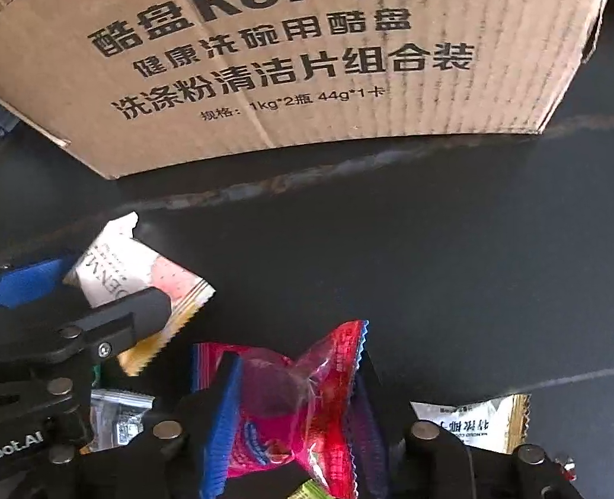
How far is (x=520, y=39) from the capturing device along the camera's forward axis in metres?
0.088

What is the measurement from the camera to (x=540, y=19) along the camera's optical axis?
0.078 m

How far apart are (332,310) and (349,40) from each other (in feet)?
0.320

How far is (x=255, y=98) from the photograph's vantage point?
129mm

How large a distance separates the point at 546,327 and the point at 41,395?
0.167 metres

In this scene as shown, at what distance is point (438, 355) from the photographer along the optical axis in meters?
0.126

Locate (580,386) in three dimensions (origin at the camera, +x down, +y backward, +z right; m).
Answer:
(0.053, -0.107, 0.109)

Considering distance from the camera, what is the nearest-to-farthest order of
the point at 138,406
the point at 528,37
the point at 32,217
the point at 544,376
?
1. the point at 528,37
2. the point at 544,376
3. the point at 138,406
4. the point at 32,217

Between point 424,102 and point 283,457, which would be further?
point 424,102

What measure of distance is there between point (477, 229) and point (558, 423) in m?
0.086

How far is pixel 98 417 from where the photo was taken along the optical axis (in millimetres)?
132

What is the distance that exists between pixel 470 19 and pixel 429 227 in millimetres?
82

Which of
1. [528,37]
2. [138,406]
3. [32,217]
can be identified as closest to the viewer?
[528,37]

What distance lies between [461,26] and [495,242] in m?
0.084

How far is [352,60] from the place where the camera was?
4.26 inches

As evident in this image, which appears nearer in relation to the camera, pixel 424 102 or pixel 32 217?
pixel 424 102

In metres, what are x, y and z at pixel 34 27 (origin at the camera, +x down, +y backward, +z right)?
(-0.072, -0.075, -0.085)

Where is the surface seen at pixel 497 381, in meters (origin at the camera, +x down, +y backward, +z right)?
(0.049, -0.117, 0.072)

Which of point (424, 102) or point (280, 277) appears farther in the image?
point (280, 277)

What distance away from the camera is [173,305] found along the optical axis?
0.143m

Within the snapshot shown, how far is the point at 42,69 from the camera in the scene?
9.5 centimetres

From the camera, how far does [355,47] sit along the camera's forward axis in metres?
0.102

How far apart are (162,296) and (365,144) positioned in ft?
0.358
